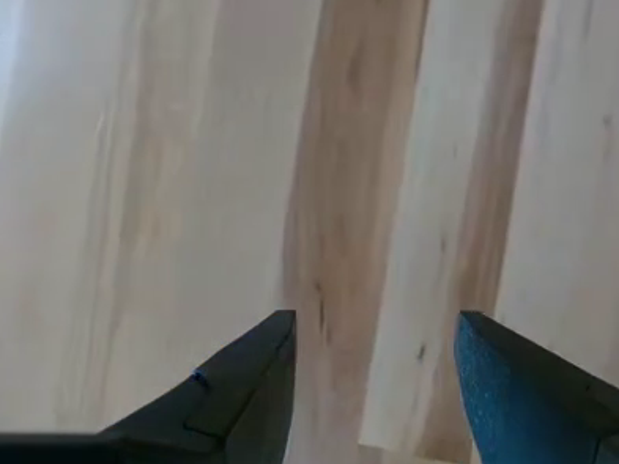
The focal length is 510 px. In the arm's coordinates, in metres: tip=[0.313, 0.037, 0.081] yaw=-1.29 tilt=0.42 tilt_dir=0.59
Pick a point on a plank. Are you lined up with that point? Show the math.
Plank: at (448, 246)
Going straight down, the gripper lands at: (397, 309)
Gap right in the image ≈ 0.020 m
Gap up in the image ≈ 0.025 m
Image right, in the arm's axes = (cos(yaw), sin(yaw)) = (cos(-1.29), sin(-1.29)) = (0.277, -0.961)
Image up, in the arm's axes = (-sin(yaw), cos(yaw)) = (0.961, 0.277)
Move = gap right × image right + gap up × image up = 0.020 × (0.277, -0.961) + 0.025 × (0.961, 0.277) = (0.030, -0.012) m
Target = tip + move = (0.313, 0.037) + (0.030, -0.012) = (0.343, 0.025) m
Length of the move = √(0.030² + (-0.012)²) = 0.032 m
Lined up (within 0.02 m)? 0.032 ≥ 0.02, so no
